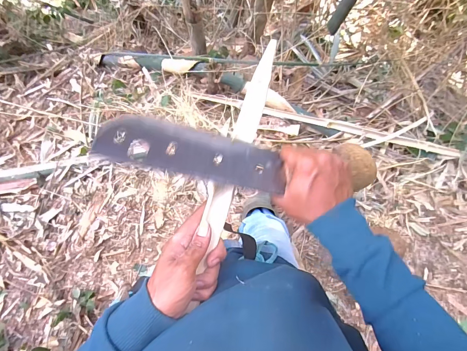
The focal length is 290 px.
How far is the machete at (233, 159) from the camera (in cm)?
35.5
